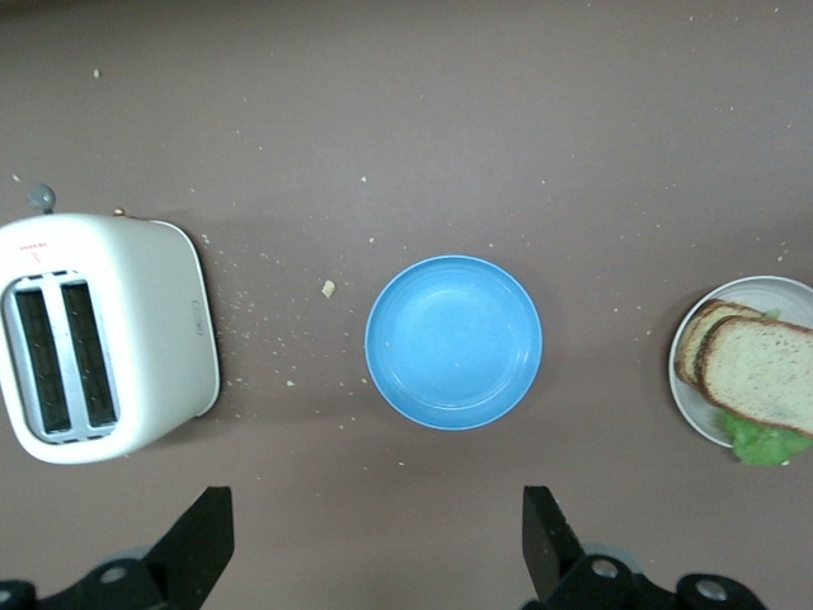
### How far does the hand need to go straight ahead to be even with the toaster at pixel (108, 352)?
Roughly 25.9 cm ahead of the tips.

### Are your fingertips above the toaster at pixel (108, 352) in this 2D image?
No.

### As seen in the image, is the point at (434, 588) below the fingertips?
Yes.

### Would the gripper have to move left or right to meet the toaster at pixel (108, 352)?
From what I can see, left.

